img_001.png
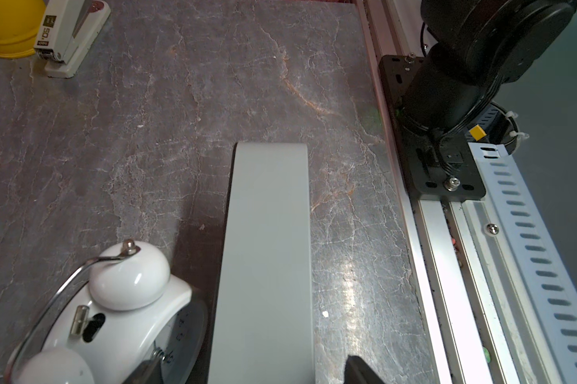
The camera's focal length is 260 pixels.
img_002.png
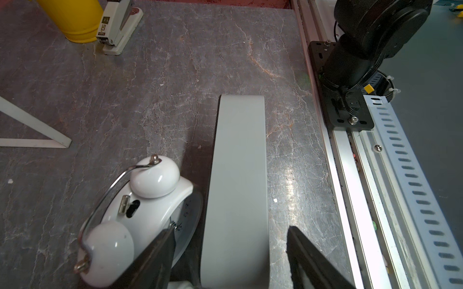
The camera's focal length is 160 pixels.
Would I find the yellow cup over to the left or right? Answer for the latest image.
left
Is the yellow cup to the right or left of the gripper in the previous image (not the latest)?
left
